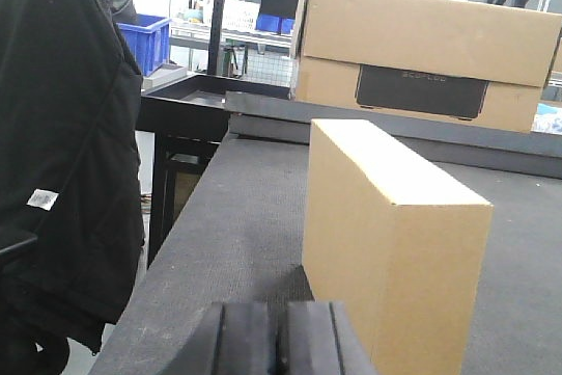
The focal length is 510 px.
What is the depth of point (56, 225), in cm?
83.0
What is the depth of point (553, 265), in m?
0.597
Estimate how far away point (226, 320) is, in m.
0.098
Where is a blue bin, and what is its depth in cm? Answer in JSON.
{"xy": [146, 37], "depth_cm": 158.5}
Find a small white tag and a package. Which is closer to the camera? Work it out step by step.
Small white tag: pixel (43, 198), depth ≈ 81.9 cm
Package: pixel (448, 60), depth ≈ 95.8 cm
Depths: 81.9 < 95.8
Closer to the camera: small white tag
